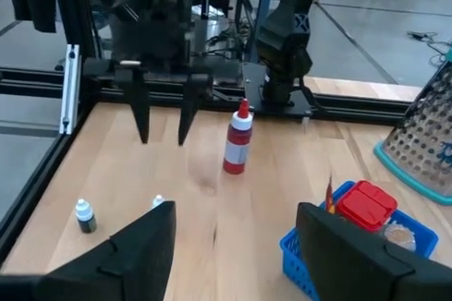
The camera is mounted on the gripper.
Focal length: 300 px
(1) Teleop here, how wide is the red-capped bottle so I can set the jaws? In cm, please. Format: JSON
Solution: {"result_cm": 3.1}
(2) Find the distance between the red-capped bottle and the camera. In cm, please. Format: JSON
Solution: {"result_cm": 40.7}
